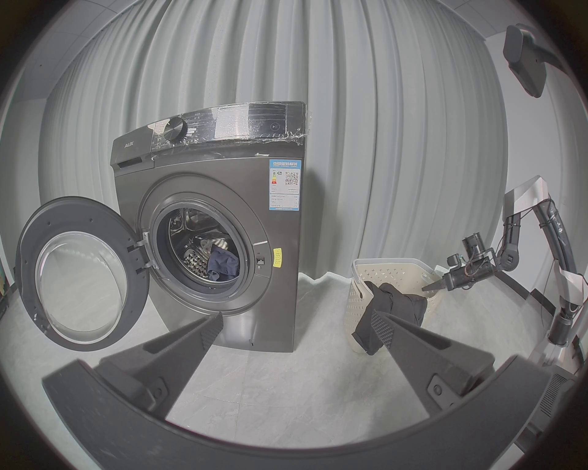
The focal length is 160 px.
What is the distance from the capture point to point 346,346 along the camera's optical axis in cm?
60.9

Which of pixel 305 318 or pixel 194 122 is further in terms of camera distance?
pixel 305 318

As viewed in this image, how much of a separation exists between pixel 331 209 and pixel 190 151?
0.779 metres

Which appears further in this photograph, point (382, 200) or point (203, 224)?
point (382, 200)

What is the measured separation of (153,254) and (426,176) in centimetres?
151.7

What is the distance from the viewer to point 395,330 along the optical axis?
0.229 ft

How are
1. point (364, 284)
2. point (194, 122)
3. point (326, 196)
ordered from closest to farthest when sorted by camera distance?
point (194, 122) → point (364, 284) → point (326, 196)

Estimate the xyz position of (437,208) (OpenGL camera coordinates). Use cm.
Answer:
(111.3, 19.8, -96.3)

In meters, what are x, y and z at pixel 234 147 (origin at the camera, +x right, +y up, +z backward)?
(-0.125, 0.185, -0.300)

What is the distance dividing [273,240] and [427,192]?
1155mm

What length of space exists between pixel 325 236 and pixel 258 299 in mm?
613

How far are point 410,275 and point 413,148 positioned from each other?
2.570ft

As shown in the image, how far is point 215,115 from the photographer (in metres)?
0.276

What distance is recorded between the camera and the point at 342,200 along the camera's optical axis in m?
0.950

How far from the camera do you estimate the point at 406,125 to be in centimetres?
75.0

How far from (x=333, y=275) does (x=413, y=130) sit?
1136mm

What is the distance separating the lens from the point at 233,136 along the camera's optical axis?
28.6cm

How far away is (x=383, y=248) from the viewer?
41.03 inches

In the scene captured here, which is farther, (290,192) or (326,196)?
(326,196)

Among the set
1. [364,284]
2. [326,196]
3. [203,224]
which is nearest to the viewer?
[364,284]

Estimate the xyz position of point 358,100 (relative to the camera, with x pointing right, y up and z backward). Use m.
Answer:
(0.366, 0.766, -0.700)

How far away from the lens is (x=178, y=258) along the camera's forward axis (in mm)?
504

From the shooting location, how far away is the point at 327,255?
1.037m
